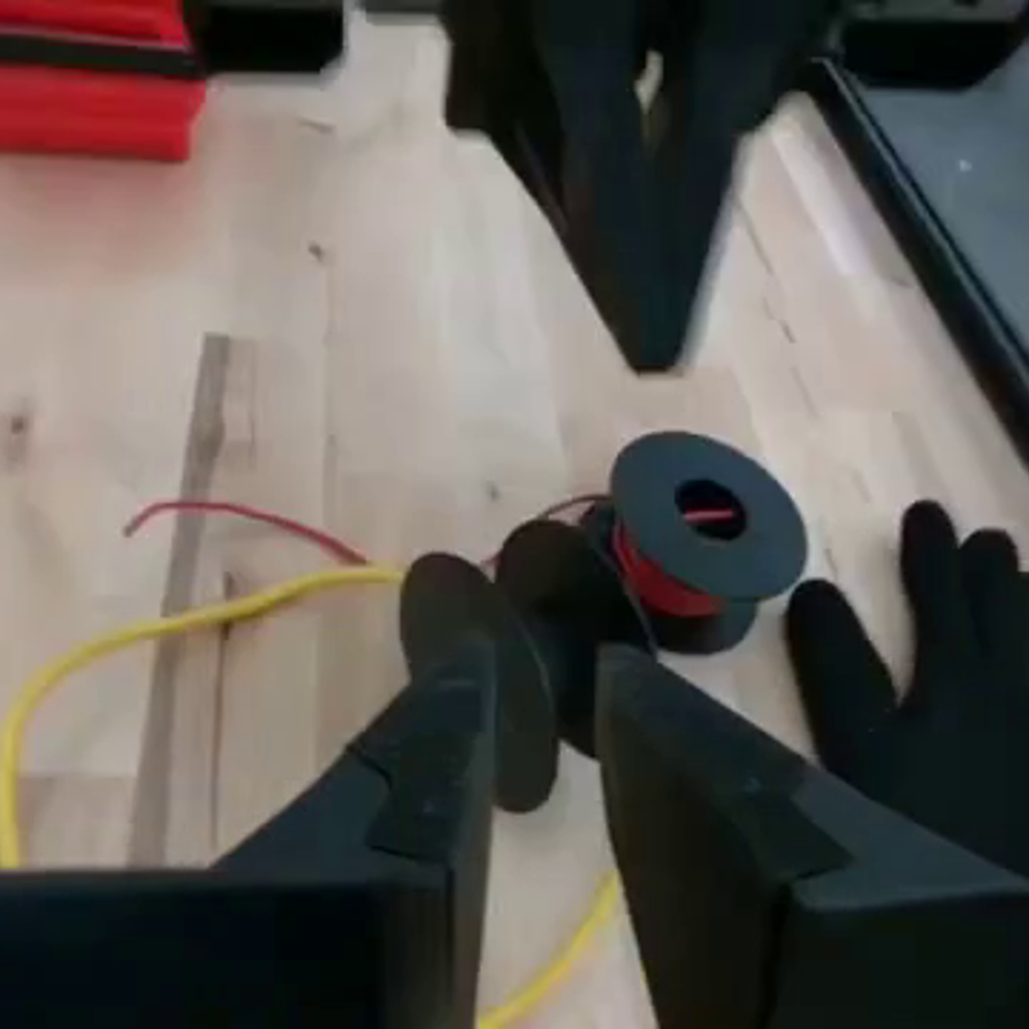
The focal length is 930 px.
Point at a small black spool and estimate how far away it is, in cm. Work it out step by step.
Pixel: (733, 558)
Edge pixels: (614, 460), (760, 605)
Apparent size = √((760 − 614)² + (605 − 460)²) = 206 px
Real size ≈ 6.3 cm
Depth = focal length × real size / apparent size = 930 × 6.3 / 206 = 28.4 cm
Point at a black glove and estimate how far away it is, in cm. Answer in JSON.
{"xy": [987, 756], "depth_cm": 28.5}
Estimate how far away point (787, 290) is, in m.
0.451
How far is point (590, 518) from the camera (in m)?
0.314
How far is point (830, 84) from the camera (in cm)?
59.3
